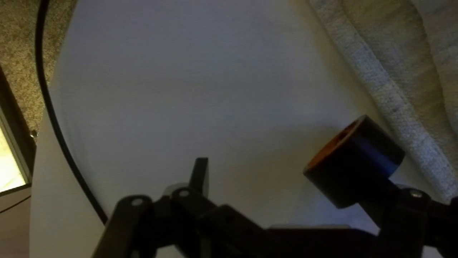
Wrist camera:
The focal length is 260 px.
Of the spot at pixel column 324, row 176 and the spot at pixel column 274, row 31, the spot at pixel column 274, row 31 is lower.
